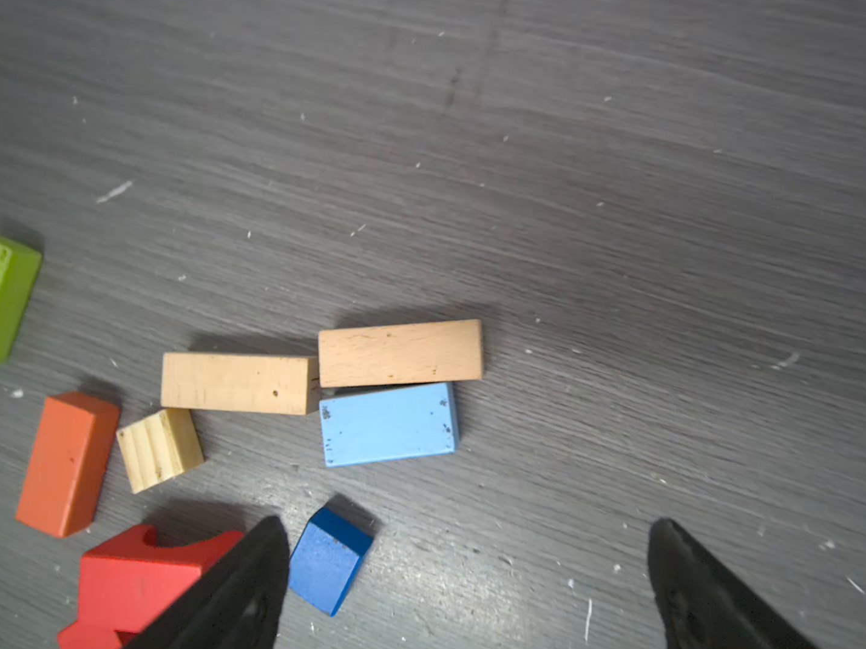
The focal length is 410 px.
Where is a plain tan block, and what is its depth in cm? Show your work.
Location: (431, 351)
Edges: (320, 360), (482, 348)
Apparent size = √((482 - 320)² + (360 - 348)²) = 162 px
Real size ≈ 7.4 cm
Distance from the camera = focal length · real size / apparent size = 410 · 7.4 / 162 = 18.7 cm
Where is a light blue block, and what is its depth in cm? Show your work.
Location: (403, 421)
Edges: (322, 432), (456, 416)
Apparent size = √((456 - 322)² + (432 - 416)²) = 135 px
Real size ≈ 6.1 cm
Distance from the camera = focal length · real size / apparent size = 410 · 6.1 / 135 = 18.5 cm
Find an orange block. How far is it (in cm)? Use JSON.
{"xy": [79, 419], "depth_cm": 20.8}
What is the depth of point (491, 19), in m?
0.198
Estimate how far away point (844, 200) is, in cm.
17.1
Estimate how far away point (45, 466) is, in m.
0.209
